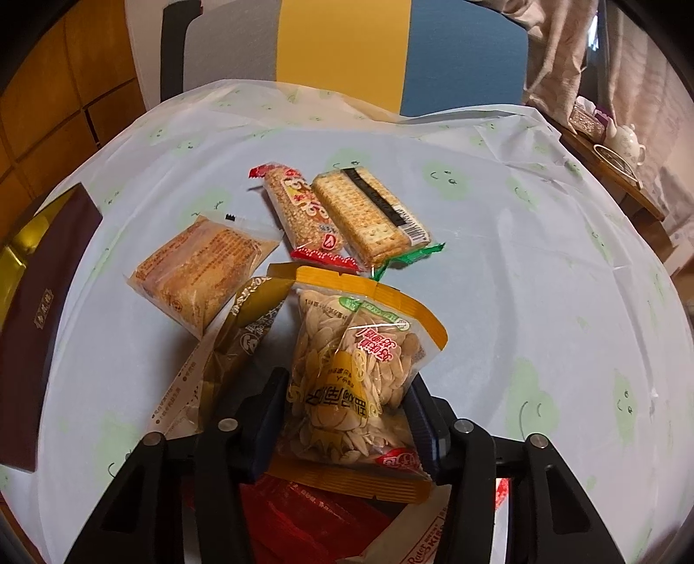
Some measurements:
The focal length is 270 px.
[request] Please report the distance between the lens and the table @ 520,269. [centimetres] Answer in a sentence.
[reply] The z-distance from the camera to the table @ 520,269 is 17.5 centimetres.
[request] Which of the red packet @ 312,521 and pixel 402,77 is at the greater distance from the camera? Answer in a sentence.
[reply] Of the red packet @ 312,521 and pixel 402,77, the one with the larger depth is pixel 402,77.
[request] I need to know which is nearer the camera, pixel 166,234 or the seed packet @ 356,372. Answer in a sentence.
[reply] Looking at pixel 166,234 and the seed packet @ 356,372, the camera sits closer to the seed packet @ 356,372.
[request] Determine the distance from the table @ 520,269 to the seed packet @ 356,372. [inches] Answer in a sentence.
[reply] The direct distance between the table @ 520,269 and the seed packet @ 356,372 works out to 6.4 inches.
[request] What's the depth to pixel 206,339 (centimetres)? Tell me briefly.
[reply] From the lens, pixel 206,339 is about 12.6 centimetres away.
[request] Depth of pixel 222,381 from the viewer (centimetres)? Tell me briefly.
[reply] Pixel 222,381 sits 10.7 centimetres from the camera.
